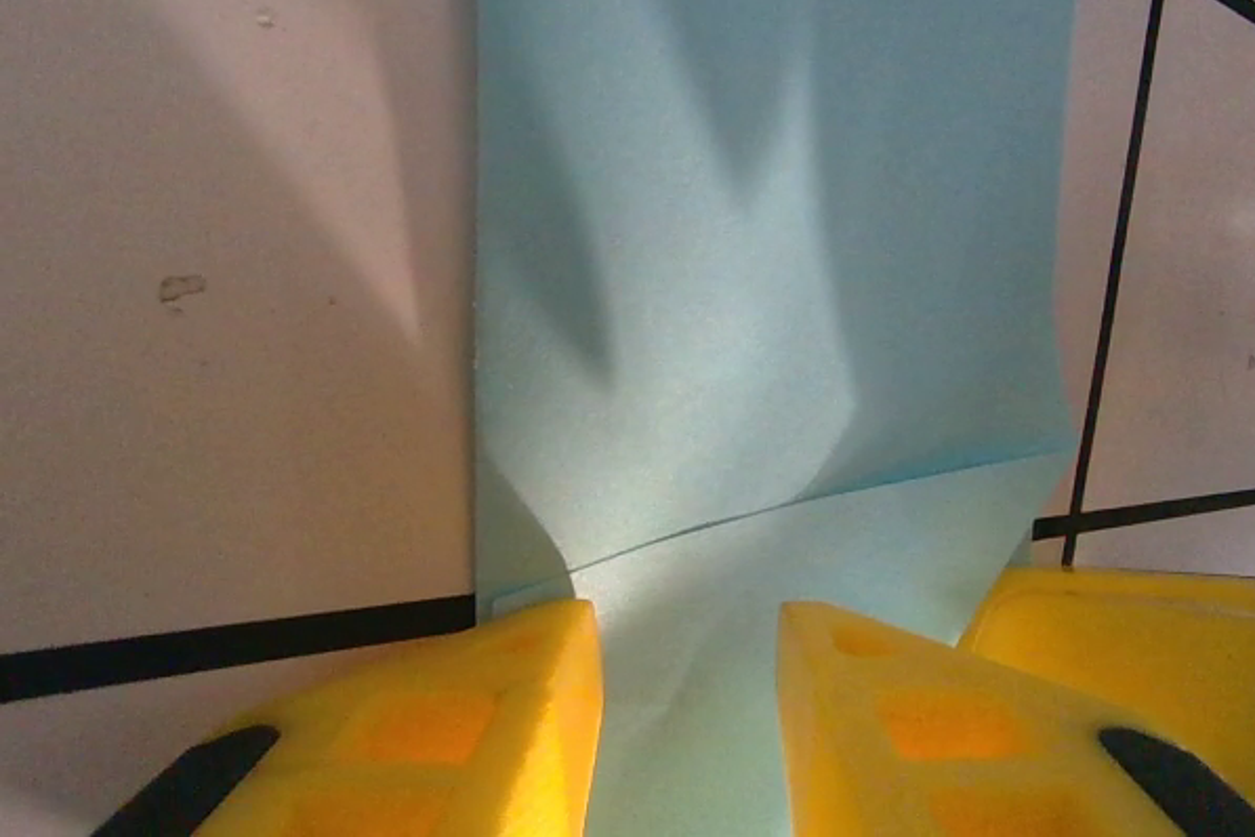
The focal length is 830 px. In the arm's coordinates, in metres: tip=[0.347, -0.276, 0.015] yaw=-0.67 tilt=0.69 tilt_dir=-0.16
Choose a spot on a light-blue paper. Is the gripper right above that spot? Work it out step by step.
Light-blue paper: pixel (778, 47)
Going straight down, the gripper lands at: (650, 618)
Offset right in the image ≈ 0.018 m
Offset up in the image ≈ 0.066 m
Image right, in the arm's axes = (cos(yaw), sin(yaw)) = (cos(-0.67), sin(-0.67)) = (0.784, -0.621)
Image up, in the arm's axes = (-sin(yaw), cos(yaw)) = (0.621, 0.784)
Move = offset right * image right + offset up * image up = 0.018 * (0.784, -0.621) + 0.066 * (0.621, 0.784) = (0.055, 0.041) m
New position = tip + move = (0.347, -0.276) + (0.055, 0.041) = (0.402, -0.235) m
Distance to move = sqrt(0.055^2 + 0.041^2) = 0.069 m
Lined up (within 0.02 m)? 0.069 >= 0.02, so no
